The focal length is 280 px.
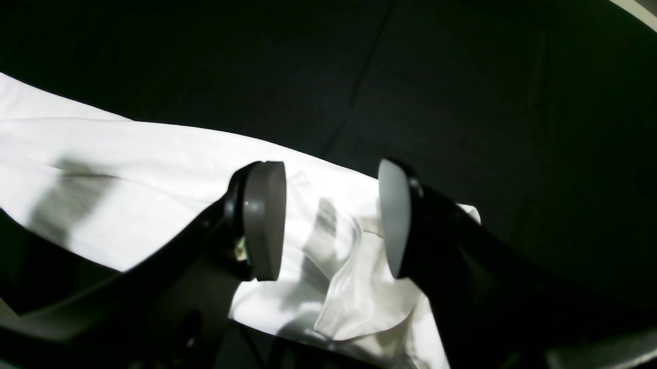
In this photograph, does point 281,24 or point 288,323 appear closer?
point 288,323

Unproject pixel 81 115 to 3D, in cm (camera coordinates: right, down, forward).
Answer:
(-27.3, -7.6, 30.6)

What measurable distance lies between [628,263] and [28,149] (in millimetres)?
656

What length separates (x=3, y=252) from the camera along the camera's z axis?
26.0cm

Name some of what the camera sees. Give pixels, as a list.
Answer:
- t-shirt (359, 287)

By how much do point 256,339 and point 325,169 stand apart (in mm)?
175

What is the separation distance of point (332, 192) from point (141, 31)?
0.321 meters

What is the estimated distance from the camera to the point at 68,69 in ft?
1.062

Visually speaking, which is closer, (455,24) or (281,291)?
(281,291)

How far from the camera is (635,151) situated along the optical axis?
355 mm

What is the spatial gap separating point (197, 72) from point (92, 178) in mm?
163

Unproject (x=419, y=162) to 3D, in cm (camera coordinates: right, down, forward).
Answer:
(10.3, -2.6, 32.4)

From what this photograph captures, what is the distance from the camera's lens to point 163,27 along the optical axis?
0.354 m

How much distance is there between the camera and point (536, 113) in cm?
36.2

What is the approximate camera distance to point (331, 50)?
1.197 ft

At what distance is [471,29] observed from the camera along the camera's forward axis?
39.9 centimetres

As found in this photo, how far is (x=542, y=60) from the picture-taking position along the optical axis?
15.46 inches
